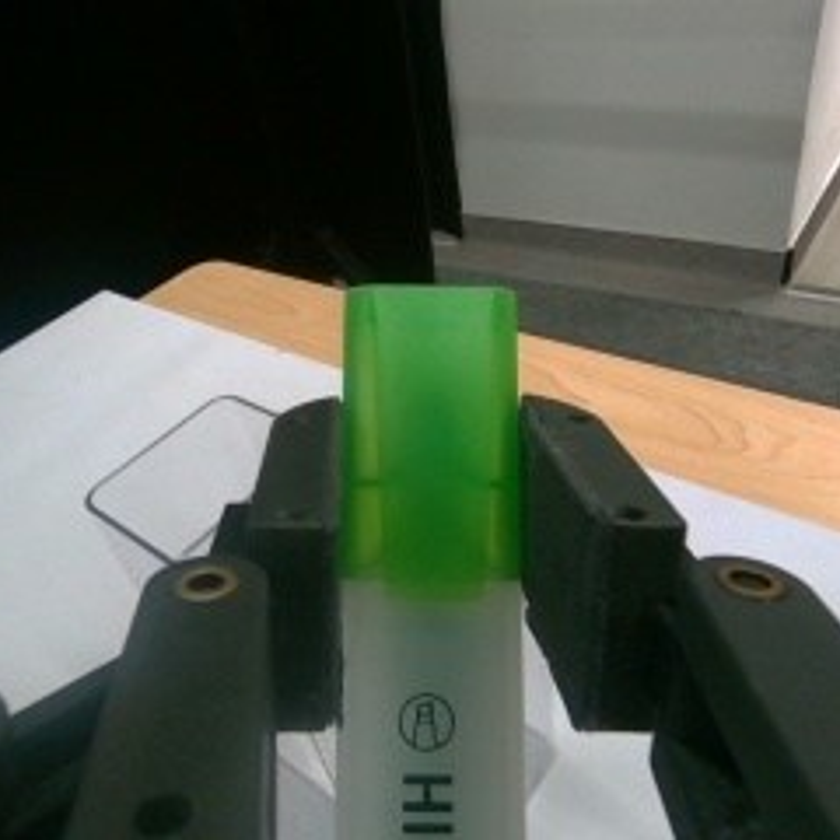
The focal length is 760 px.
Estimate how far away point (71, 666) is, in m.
0.307
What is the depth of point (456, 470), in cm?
9.3
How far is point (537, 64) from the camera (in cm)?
161.3
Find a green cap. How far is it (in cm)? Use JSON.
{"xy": [407, 488], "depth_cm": 9.2}
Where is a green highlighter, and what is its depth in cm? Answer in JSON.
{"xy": [432, 596], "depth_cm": 8.9}
